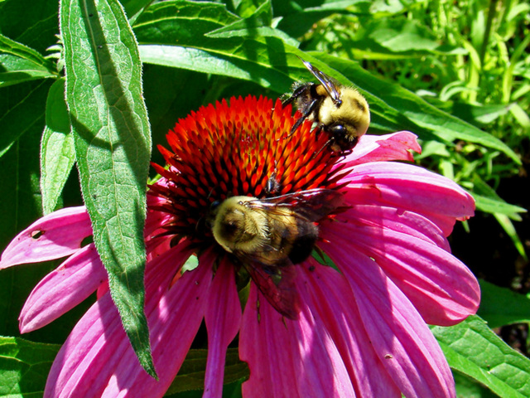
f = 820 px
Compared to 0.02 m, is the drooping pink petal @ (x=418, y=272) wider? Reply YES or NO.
NO.
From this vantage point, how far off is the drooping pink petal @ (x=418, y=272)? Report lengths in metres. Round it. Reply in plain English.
Looks like 0.14 m.
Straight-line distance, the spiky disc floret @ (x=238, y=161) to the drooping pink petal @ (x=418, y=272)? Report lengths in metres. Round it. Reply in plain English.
~0.04 m
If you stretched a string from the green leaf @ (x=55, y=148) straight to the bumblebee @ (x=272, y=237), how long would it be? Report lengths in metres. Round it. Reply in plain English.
Around 0.04 m, point to point.
